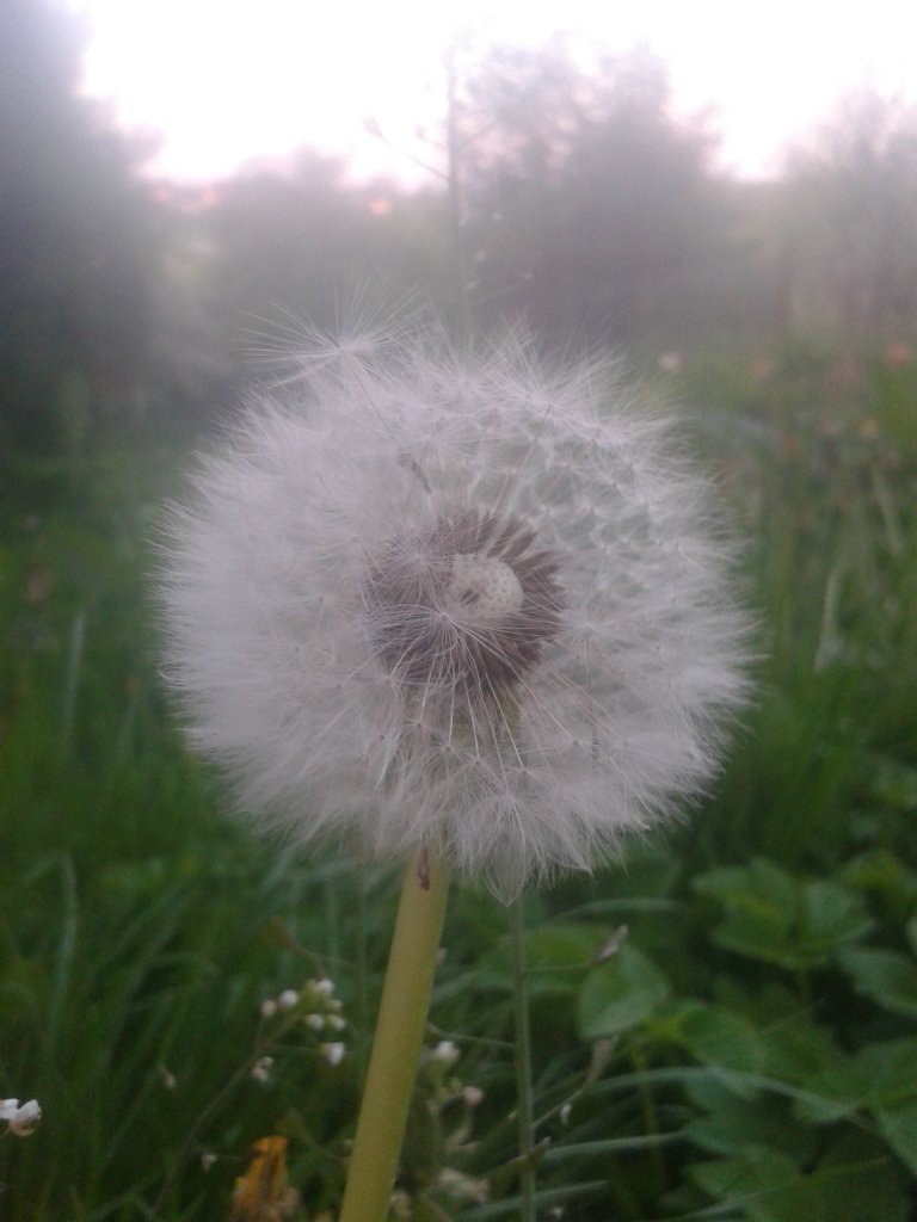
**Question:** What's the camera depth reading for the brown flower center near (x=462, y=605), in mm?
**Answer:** about 139 mm

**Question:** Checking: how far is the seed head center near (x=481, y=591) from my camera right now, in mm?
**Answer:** about 139 mm

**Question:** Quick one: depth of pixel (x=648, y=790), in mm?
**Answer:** about 143 mm

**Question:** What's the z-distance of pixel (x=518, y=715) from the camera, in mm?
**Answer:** about 141 mm

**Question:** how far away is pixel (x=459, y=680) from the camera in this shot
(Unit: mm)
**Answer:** about 140 mm

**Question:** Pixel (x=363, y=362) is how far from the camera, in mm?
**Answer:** about 153 mm

